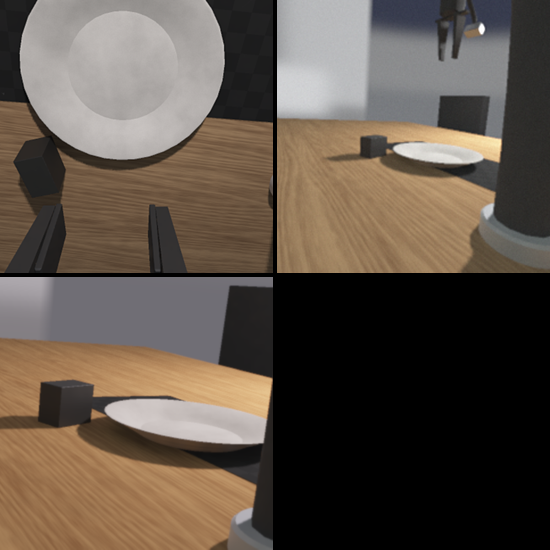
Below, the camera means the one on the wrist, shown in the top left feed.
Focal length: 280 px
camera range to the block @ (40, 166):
36 centimeters
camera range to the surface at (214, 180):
45 centimeters
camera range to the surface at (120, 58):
34 centimeters
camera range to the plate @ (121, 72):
35 centimeters
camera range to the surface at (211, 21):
31 centimeters
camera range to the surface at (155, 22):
32 centimeters
